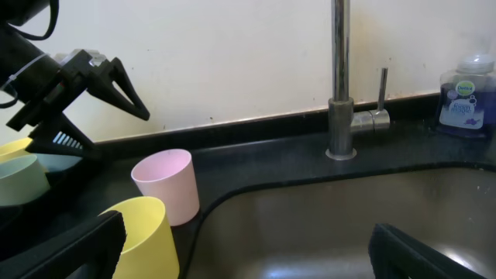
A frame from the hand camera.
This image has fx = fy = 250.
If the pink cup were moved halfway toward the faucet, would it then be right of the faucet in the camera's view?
no
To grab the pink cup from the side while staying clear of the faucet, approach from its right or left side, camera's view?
left
